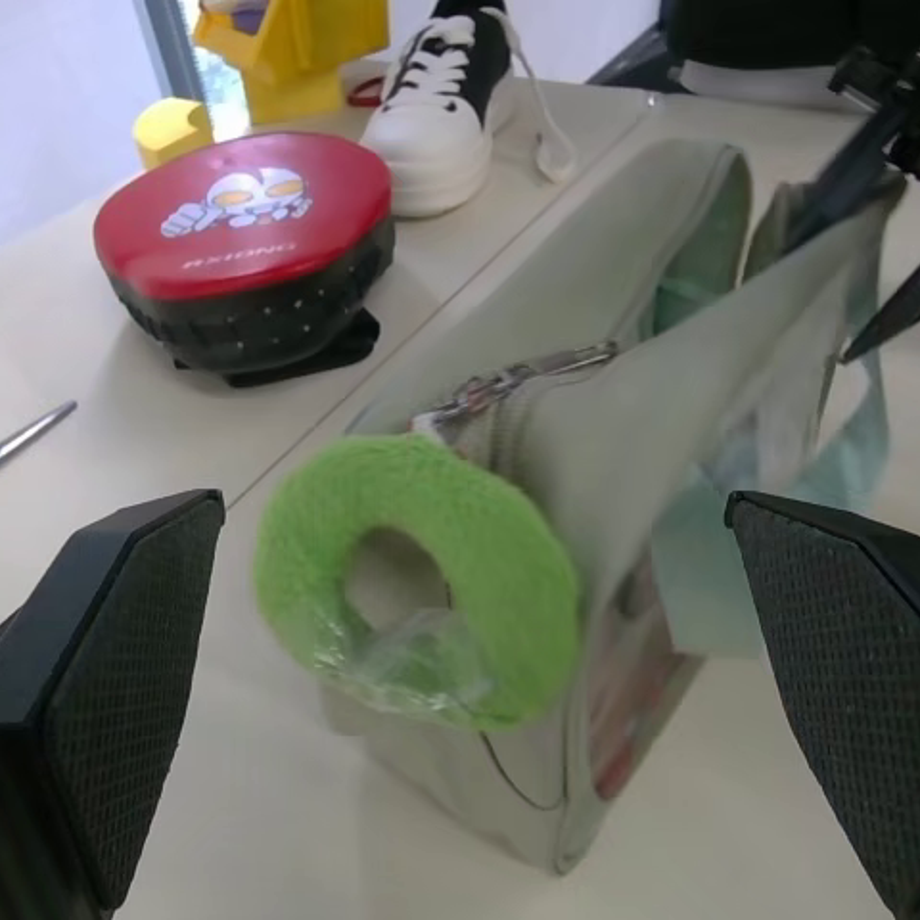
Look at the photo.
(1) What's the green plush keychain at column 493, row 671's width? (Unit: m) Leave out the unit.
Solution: 0.071
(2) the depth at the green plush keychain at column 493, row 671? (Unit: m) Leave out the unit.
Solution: 0.149
